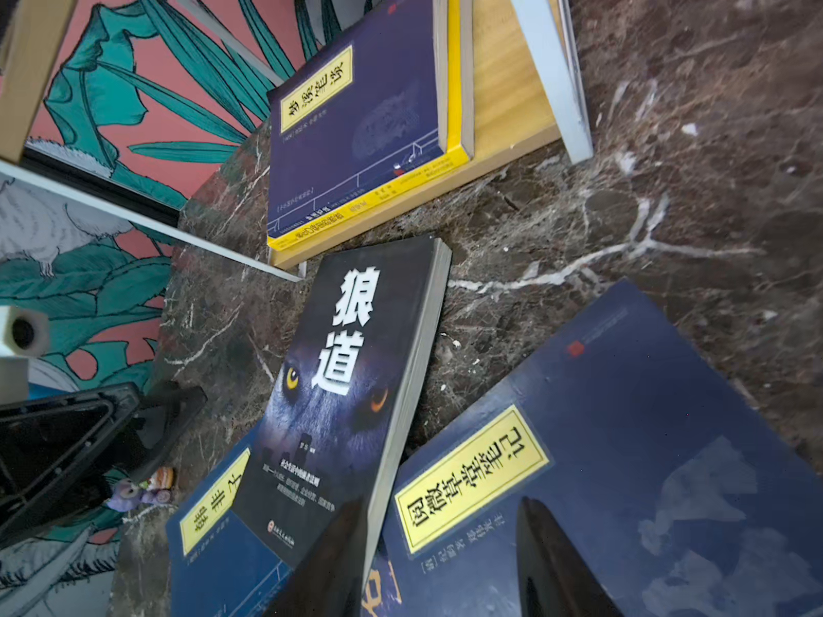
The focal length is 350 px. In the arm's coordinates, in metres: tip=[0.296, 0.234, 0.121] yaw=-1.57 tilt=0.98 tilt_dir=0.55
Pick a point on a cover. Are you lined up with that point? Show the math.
Cover: at (355, 123)
Where the gripper would land if lowered vertically: (553, 485)
Gap right in the picture ≈ -0.101 m
Gap up in the picture ≈ 0.225 m
Picture right, in the arm's axes = (cos(yaw), sin(yaw)) = (cos(-1.57), sin(-1.57)) = (0.001, -1.000)
Picture up, in the arm's axes = (-sin(yaw), cos(yaw)) = (1.000, 0.001)
Move = gap right × picture right + gap up × picture up = -0.101 × (0.001, -1.000) + 0.225 × (1.000, 0.001) = (0.225, 0.101) m
New position = tip + move = (0.296, 0.234) + (0.225, 0.101) = (0.521, 0.335) m
Length of the move = √(0.225² + 0.101²) = 0.247 m
Lined up (within 0.02 m)? 0.247 ≥ 0.02, so no
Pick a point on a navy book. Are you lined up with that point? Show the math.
Navy book: at (612, 438)
Where the gripper would land if lowered vertically: (553, 485)
Gap right in the picture ≈ 0.028 m
Gap up in the picture ≈ 0.019 m
Picture right, in the arm's axes = (cos(yaw), sin(yaw)) = (cos(-1.57), sin(-1.57)) = (0.001, -1.000)
Picture up, in the arm's axes = (-sin(yaw), cos(yaw)) = (1.000, 0.001)
Move = gap right × picture right + gap up × picture up = 0.028 × (0.001, -1.000) + 0.019 × (1.000, 0.001) = (0.019, -0.028) m
New position = tip + move = (0.296, 0.234) + (0.019, -0.028) = (0.315, 0.206) m
Length of the move = √(0.019² + (-0.028)²) = 0.034 m
Lined up (within 0.02 m)? 0.034 ≥ 0.02, so no
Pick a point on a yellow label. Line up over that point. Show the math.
Yellow label: at (499, 457)
Where the gripper would land if lowered vertically: (553, 485)
Gap right in the picture ≈ -0.025 m
Gap up in the picture ≈ 0.012 m
Picture right, in the arm's axes = (cos(yaw), sin(yaw)) = (cos(-1.57), sin(-1.57)) = (0.001, -1.000)
Picture up, in the arm's axes = (-sin(yaw), cos(yaw)) = (1.000, 0.001)
Move = gap right × picture right + gap up × picture up = -0.025 × (0.001, -1.000) + 0.012 × (1.000, 0.001) = (0.012, 0.025) m
New position = tip + move = (0.296, 0.234) + (0.012, 0.025) = (0.308, 0.259) m
Length of the move = √(0.012² + 0.025²) = 0.028 m
Lined up before moving (within 0.02 m)? 0.028 ≥ 0.02, so no
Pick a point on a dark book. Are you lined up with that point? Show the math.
Dark book: at (348, 384)
Where the gripper would land if lowered vertically: (553, 485)
Gap right in the picture ≈ -0.135 m
Gap up in the picture ≈ 0.056 m
Picture right, in the arm's axes = (cos(yaw), sin(yaw)) = (cos(-1.57), sin(-1.57)) = (0.001, -1.000)
Picture up, in the arm's axes = (-sin(yaw), cos(yaw)) = (1.000, 0.001)
Move = gap right × picture right + gap up × picture up = -0.135 × (0.001, -1.000) + 0.056 × (1.000, 0.001) = (0.056, 0.135) m
New position = tip + move = (0.296, 0.234) + (0.056, 0.135) = (0.352, 0.369) m
Length of the move = √(0.056² + 0.135²) = 0.146 m
Lined up (within 0.02 m)? 0.146 ≥ 0.02, so no
